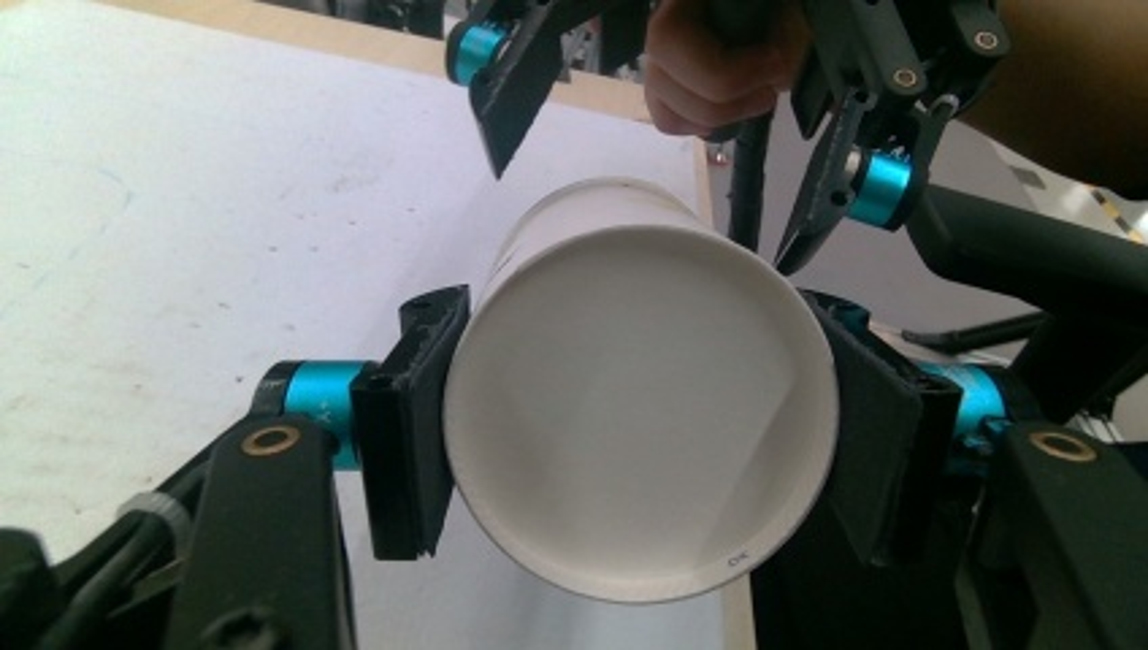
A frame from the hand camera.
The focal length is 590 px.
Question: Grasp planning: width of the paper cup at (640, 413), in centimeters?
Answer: 5.4 centimetres

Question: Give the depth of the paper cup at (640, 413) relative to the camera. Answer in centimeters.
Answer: 8.2 centimetres

